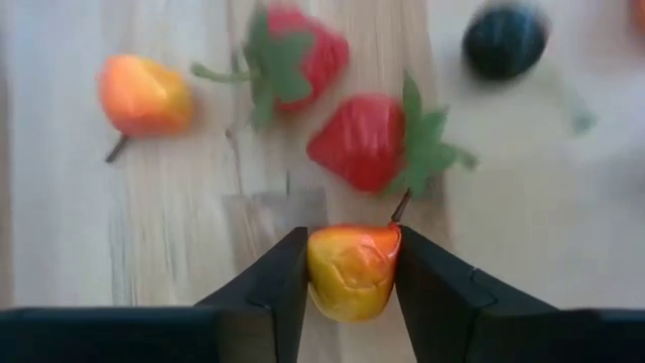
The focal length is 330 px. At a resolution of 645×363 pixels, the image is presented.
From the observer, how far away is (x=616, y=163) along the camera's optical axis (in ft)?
0.358

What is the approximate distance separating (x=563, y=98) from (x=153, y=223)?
0.156 meters

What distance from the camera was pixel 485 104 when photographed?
11.5 centimetres

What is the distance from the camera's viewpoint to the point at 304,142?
0.121 m

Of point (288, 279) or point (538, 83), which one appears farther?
point (538, 83)

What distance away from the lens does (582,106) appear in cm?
11.2

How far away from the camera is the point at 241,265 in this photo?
0.394 feet

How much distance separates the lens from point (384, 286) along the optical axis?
0.088 m

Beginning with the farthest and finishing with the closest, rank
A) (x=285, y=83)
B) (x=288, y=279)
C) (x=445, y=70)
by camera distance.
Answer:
(x=445, y=70), (x=285, y=83), (x=288, y=279)

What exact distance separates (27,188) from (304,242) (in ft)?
0.406

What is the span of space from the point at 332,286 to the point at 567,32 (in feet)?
0.393

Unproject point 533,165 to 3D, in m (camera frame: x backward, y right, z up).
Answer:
(-0.112, 0.072, 0.007)

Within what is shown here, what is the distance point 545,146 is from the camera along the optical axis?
11.2cm

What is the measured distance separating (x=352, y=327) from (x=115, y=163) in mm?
111

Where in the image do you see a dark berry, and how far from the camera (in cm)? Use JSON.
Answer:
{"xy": [503, 40], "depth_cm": 9.6}

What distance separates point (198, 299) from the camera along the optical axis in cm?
12.1

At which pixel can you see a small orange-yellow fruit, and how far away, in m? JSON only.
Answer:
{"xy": [351, 271], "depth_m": 0.086}

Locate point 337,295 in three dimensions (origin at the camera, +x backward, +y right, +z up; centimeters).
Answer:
(-8.6, 0.3, -2.9)

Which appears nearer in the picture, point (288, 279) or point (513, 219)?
point (288, 279)
